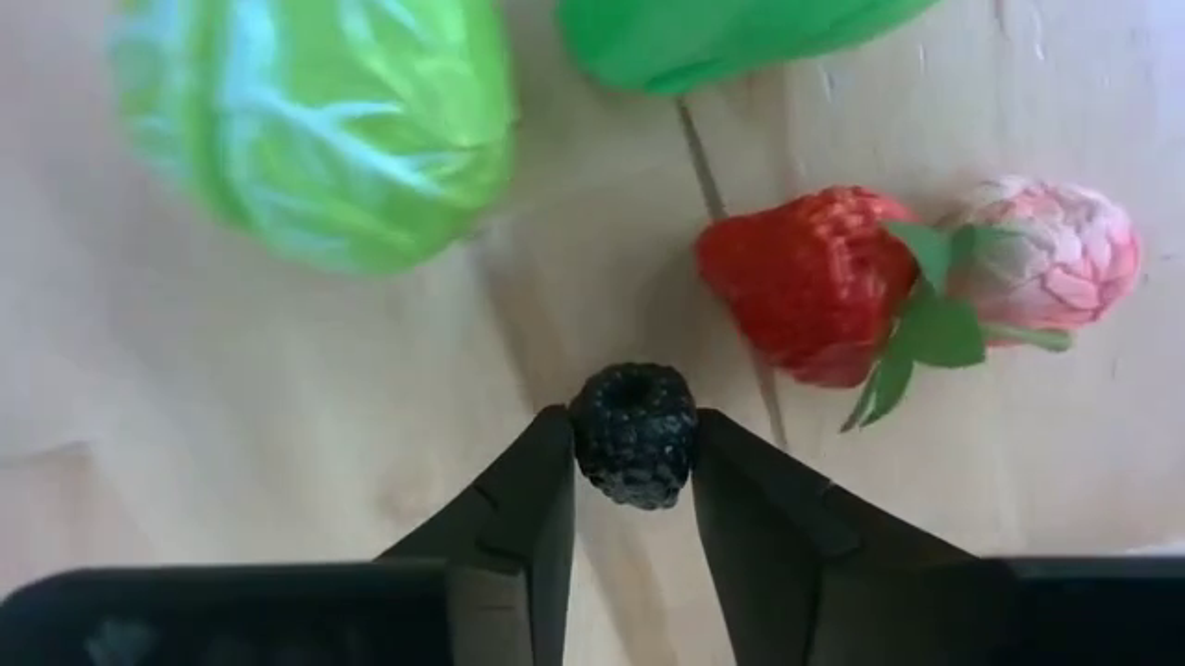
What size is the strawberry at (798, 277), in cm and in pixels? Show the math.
True size ≈ 2.9 cm
Opposite edges: (761, 353), (844, 187)
Apparent size = √((844 - 761)² + (353 - 187)²) = 186 px
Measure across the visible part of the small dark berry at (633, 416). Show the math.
True size ≈ 2.3 cm
Opposite edges: (633, 365), (633, 505)
Apparent size = 505 - 365 = 140 px
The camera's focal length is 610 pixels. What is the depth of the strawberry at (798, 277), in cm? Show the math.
Depth = focal length · true size / apparent size = 610 · 2.9 / 186 = 9.5 cm
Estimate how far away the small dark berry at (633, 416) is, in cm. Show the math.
Depth = focal length · true size / apparent size = 610 · 2.3 / 140 = 10.0 cm
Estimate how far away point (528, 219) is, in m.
0.113
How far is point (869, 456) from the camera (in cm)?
12.4
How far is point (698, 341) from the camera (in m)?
0.118
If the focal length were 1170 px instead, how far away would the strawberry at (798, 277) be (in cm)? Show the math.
Depth = focal length · true size / apparent size = 1170 · 2.9 / 186 = 18.2 cm
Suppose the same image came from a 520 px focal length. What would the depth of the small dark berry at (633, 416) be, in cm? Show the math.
Depth = focal length · true size / apparent size = 520 · 2.3 / 140 = 8.5 cm
